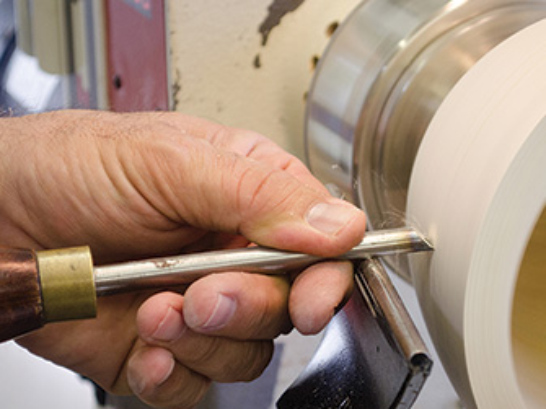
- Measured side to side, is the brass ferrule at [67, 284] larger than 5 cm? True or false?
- false
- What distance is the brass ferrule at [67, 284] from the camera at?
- Around 16.8 in.
